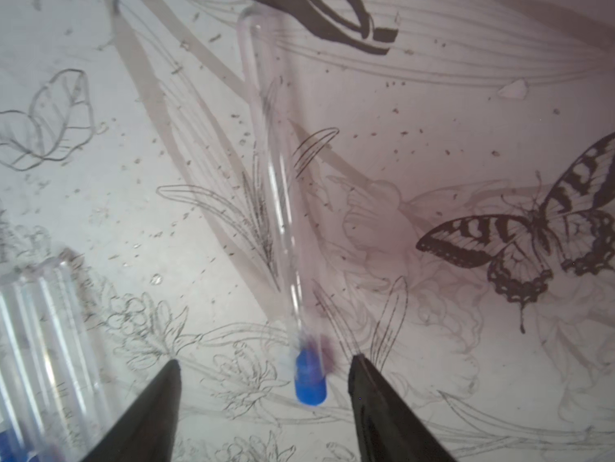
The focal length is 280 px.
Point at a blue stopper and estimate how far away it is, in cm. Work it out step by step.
Pixel: (310, 380)
Endpoints: (304, 349), (313, 405)
Apparent size = √((313 - 304)² + (405 - 349)²) = 57 px
True size ≈ 2.9 cm
Distance = focal length · true size / apparent size = 280 · 2.9 / 57 = 14.2 cm
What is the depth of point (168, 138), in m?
0.123
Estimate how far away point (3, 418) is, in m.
0.167
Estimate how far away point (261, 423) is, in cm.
15.3
